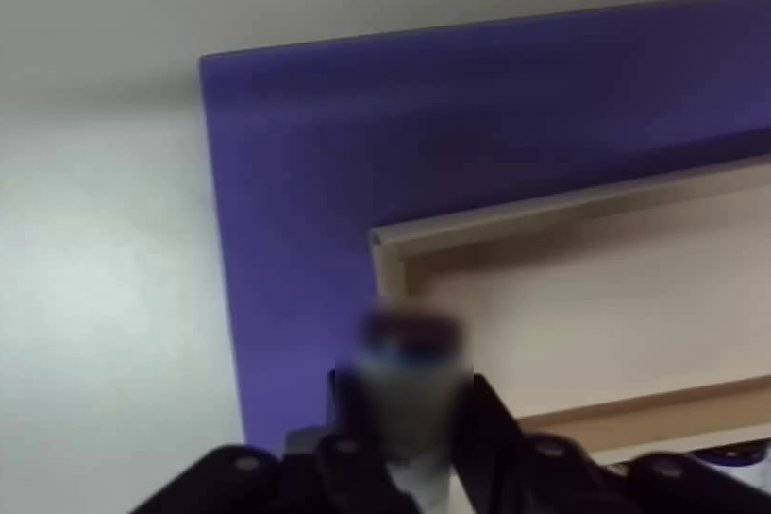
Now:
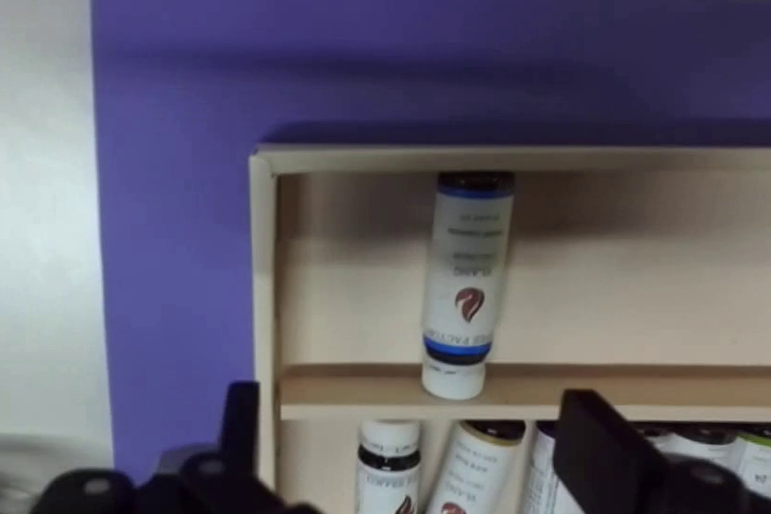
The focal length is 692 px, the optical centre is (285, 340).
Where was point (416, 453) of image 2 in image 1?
hidden
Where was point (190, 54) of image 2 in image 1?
[298, 142]
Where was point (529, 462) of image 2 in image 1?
hidden
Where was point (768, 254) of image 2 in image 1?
out of view
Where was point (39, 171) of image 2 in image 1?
[165, 274]
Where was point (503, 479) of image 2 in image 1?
hidden
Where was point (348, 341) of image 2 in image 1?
hidden
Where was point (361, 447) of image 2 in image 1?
hidden
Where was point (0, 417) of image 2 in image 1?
out of view
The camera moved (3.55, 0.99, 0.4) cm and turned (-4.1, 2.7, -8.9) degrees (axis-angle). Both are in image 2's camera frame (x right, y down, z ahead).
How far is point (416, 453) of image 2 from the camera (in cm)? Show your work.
In image 1: hidden, so can't triangulate
Depth by eye ≈ 25.8 cm
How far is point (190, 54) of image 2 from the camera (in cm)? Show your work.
In image 1: (298, 142)
Lens distortion: small
With the camera's turn undone = (298, 142) rotated by (4.1, -2.7, 8.9) degrees = (300, 90)
Parallax in x = 300 − 190 = 110 px
Pixels from centre = 300 − 285 = 15 px
Depth = (focal length × move right − pixels from centre × move ahead) ÷ parallax = (692 × 3.55 − 15 × 0.4) ÷ 110 = (2456.6 − 6) ÷ 110 = 2450.6 ÷ 110 = 22.3 cm
